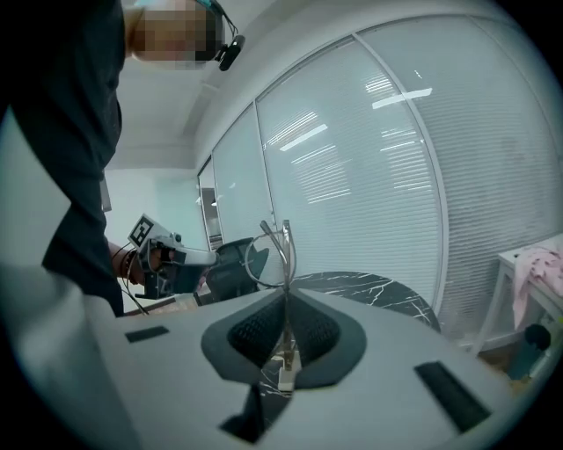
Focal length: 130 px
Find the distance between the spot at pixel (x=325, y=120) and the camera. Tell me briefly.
Maybe 0.69 m.
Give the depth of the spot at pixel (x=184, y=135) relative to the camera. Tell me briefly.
Approximately 2.35 m.
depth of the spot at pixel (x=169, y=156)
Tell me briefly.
That's 2.13 m.
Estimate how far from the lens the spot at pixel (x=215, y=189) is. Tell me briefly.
Approximately 1.81 m.
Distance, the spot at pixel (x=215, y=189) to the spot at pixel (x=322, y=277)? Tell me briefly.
Looks like 1.84 m.
